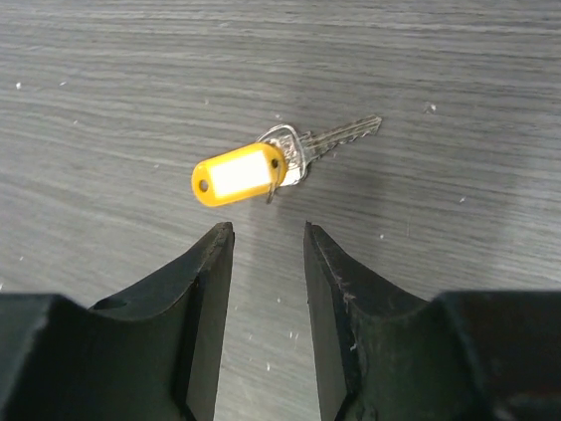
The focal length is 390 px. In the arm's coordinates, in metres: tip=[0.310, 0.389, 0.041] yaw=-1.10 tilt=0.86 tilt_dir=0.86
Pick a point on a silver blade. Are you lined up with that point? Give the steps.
Silver blade: pixel (316, 146)
Going straight down, the gripper lands at: (289, 223)
Gap right in the picture: about 0.014 m
Gap up in the picture: about 0.033 m
Picture right, in the arm's axes = (cos(yaw), sin(yaw)) = (cos(-1.10), sin(-1.10)) = (0.454, -0.891)
Picture up, in the arm's axes = (-sin(yaw), cos(yaw)) = (0.891, 0.454)
Move = gap right * picture right + gap up * picture up = 0.014 * (0.454, -0.891) + 0.033 * (0.891, 0.454) = (0.036, 0.003) m
Goal = tip + move = (0.310, 0.389) + (0.036, 0.003) = (0.346, 0.392) m
Distance to move = sqrt(0.036^2 + 0.003^2) = 0.036 m
Lined up (within 0.02 m)? 0.036 >= 0.02, so no
